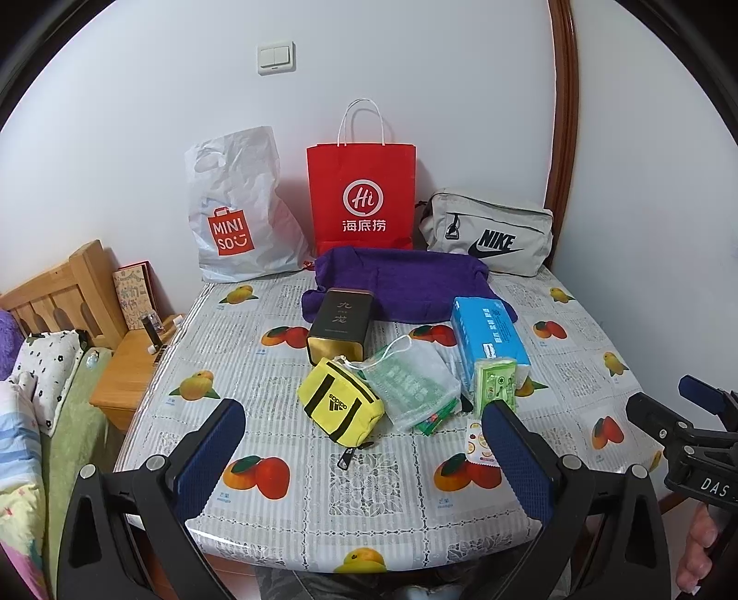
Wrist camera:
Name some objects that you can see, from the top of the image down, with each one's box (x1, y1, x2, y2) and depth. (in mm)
red paper bag: [307, 99, 416, 255], 562 mm
white plastic bag: [185, 126, 311, 283], 496 mm
white Nike bag: [420, 188, 553, 276], 589 mm
purple towel: [302, 246, 501, 324], 572 mm
blue box: [451, 297, 530, 393], 390 mm
white plastic bag: [343, 335, 461, 430], 333 mm
yellow zipper pouch: [297, 358, 384, 448], 322 mm

